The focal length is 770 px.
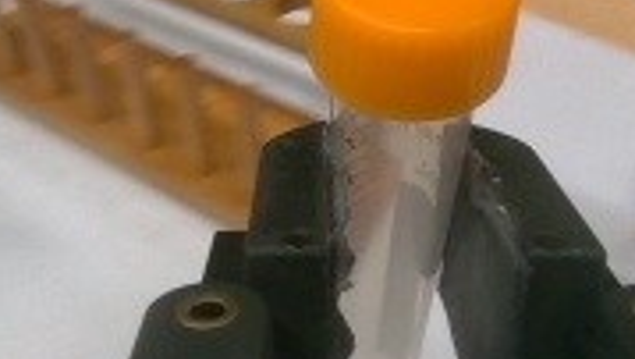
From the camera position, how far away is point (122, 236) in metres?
0.322

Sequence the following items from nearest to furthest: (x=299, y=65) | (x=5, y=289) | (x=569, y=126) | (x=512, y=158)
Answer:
(x=512, y=158), (x=5, y=289), (x=569, y=126), (x=299, y=65)

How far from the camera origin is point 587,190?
1.112 feet

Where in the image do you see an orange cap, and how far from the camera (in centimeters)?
(413, 23), 6.0 centimeters

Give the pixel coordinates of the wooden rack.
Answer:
[129, 30]

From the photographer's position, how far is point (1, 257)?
31.4cm

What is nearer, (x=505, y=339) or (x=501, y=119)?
(x=505, y=339)

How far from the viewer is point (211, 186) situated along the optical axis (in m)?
0.320

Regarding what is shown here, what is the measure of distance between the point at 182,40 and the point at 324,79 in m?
0.365

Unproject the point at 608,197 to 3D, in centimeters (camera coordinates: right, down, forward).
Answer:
(12.6, 0.8, 33.5)

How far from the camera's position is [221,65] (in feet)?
1.324

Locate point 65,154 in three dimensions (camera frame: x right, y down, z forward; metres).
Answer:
(-0.117, -0.012, 0.356)

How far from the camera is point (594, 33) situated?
455 mm

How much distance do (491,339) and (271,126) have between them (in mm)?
270

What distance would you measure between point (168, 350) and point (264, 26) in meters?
0.226

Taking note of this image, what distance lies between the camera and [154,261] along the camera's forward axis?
1.026ft

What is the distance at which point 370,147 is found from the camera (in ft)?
0.241

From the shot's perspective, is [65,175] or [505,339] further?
[65,175]

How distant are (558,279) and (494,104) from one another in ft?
1.041
